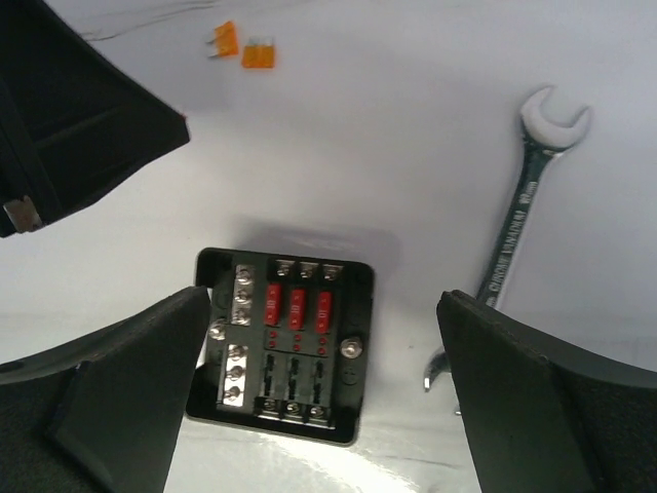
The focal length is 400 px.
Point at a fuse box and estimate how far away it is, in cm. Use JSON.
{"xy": [283, 369], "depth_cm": 19.7}
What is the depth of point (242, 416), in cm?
19.8
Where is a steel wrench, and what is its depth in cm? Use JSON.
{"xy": [548, 141], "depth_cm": 20.3}
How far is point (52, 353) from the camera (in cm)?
8.4
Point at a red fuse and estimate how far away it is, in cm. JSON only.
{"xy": [324, 302], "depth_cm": 18.9}
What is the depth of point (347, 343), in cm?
19.8
